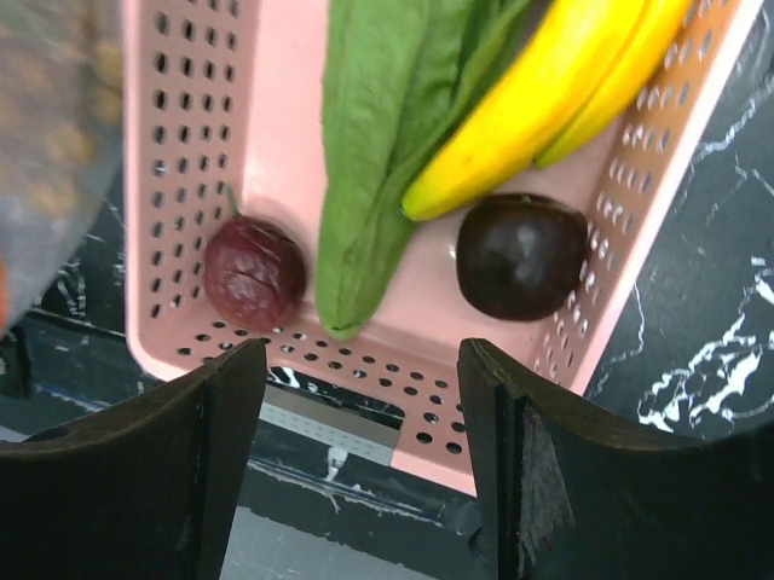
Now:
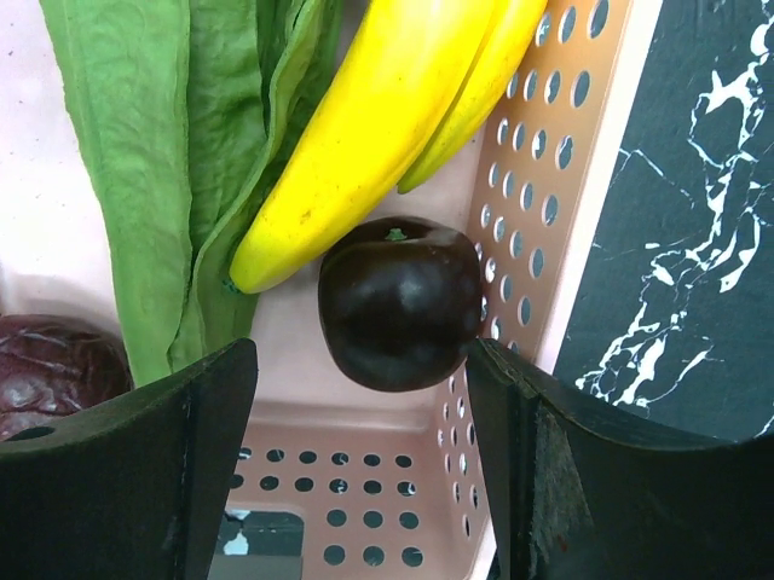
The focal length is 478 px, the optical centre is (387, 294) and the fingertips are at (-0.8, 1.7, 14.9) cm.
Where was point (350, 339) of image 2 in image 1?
[475, 272]
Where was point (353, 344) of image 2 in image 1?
[477, 277]
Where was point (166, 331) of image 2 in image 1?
[348, 237]
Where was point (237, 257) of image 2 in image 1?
[411, 189]
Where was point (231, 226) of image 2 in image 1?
[412, 167]
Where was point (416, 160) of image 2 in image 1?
[553, 140]
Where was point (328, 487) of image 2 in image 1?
[428, 398]
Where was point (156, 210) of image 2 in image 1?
[369, 147]
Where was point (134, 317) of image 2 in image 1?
[330, 222]
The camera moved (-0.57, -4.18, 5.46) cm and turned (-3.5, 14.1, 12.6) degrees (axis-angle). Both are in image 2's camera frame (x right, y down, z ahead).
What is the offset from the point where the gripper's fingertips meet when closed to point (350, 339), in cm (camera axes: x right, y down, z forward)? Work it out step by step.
Match in image 1: (475, 272)
Lens distortion: small
Corrected for the turn = (475, 272) rotated by (3.5, -14.1, -12.6) degrees = (347, 237)
Shift in y = 237 − 339 = -102 px
Pixels from centre = 237 − 294 = -57 px
Depth = (focal length × move down − pixels from centre × move ahead) ÷ shift = (478 × (-4.18) − (-57) × 5.46) ÷ (-102) = (-1998.04 − (-311.22)) ÷ (-102) = -1686.82 ÷ (-102) = 16.5 cm
Right of the camera = (x − centre x) × depth ÷ focal length = (350 − 387) × 16.5 ÷ 478 = -1.3 cm
Down from the camera = (y − centre y) × depth ÷ focal length = (339 − 294) × 16.5 ÷ 478 = 1.6 cm
Offset = (right, down, depth) − fingertips = (-1.3, 1.6, 16.5) − (-0.8, 1.7, 14.9) = (-0.5, -0.1, 1.6) cm
Between the fingers? maybe
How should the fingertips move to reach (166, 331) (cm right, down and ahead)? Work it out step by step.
Match in image 1: (348, 237)
Lens distortion: small
Corrected for the turn = (348, 237) rotated by (3.5, -14.1, -12.6) degrees = (209, 227)
Shift in y = 227 − 331 = -104 px
Pixels from centre = 227 − 294 = -67 px
Depth = (focal length × move down − pixels from centre × move ahead) ÷ shift = (478 × (-4.18) − (-67) × 5.46) ÷ (-104) = (-1998.04 − (-365.82)) ÷ (-104) = -1632.22 ÷ (-104) = 15.7 cm
Right of the camera = (x − centre x) × depth ÷ focal length = (166 − 387) × 15.7 ÷ 478 = -7.3 cm
Down from the camera = (y − centre y) × depth ÷ focal length = (331 − 294) × 15.7 ÷ 478 = 1.2 cm
Offset = (right, down, depth) − fingertips = (-7.3, 1.2, 15.7) − (-0.8, 1.7, 14.9) = (-6.5, -0.5, 0.8) cm
Between the fingers? no
